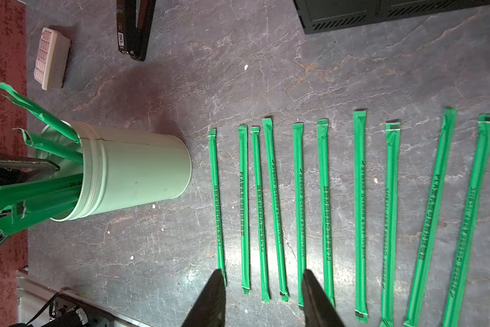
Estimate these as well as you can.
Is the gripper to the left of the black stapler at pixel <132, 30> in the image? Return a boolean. false
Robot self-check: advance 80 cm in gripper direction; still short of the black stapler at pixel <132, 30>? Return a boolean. false
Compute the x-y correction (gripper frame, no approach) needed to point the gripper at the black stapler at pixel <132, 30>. 23.5 cm to the left, 12.0 cm up
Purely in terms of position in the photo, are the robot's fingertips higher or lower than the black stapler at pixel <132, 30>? lower
